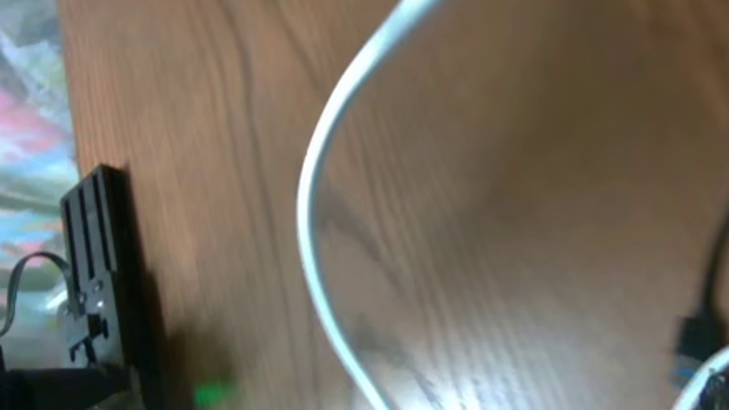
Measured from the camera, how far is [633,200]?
0.25 metres

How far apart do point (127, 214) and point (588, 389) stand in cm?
38.6

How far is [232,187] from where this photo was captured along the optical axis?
0.41 m

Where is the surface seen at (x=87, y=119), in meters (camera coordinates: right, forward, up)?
(-0.263, 0.545, 0.081)

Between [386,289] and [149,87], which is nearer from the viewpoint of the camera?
[386,289]

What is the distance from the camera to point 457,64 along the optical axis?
325mm

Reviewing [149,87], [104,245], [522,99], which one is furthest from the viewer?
[149,87]

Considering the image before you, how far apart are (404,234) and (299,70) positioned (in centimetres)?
15.6

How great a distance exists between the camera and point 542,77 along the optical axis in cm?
29.2

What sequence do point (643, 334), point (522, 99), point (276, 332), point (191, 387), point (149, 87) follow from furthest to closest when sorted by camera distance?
point (149, 87) > point (191, 387) > point (276, 332) > point (522, 99) > point (643, 334)

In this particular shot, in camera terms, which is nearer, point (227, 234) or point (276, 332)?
point (276, 332)

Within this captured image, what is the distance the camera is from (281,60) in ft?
1.35

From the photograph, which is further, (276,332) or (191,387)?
(191,387)

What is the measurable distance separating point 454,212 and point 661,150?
0.358 feet

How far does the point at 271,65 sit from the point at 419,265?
0.20 metres

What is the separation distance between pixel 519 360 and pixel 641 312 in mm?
62

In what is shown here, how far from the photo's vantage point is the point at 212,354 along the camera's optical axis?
1.240 ft

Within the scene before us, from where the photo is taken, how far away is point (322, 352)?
32.7cm

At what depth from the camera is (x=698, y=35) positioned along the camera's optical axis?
9.95 inches

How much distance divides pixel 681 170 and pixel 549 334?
0.10 meters

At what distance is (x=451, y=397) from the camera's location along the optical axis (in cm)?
27.5

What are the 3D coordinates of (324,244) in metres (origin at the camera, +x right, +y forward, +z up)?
(-0.025, 0.347, -0.025)

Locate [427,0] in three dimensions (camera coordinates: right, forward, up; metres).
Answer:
(0.041, 0.350, 0.129)
